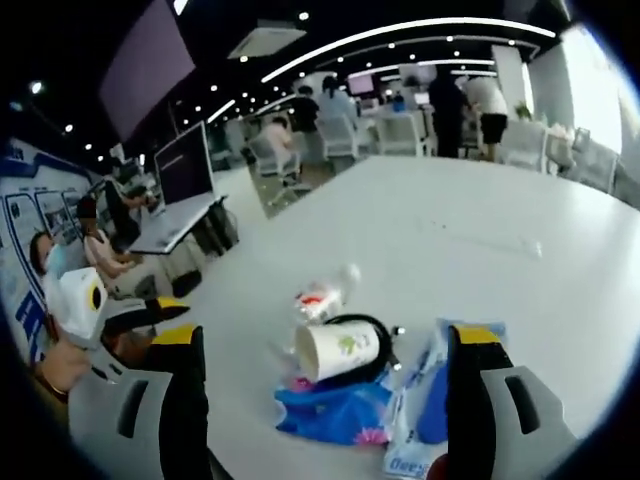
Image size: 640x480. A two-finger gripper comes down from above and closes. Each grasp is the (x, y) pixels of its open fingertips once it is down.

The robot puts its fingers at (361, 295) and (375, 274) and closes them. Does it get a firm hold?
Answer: No

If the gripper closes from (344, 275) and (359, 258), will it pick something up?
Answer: No

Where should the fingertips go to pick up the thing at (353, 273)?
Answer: [[330, 277], [368, 281]]

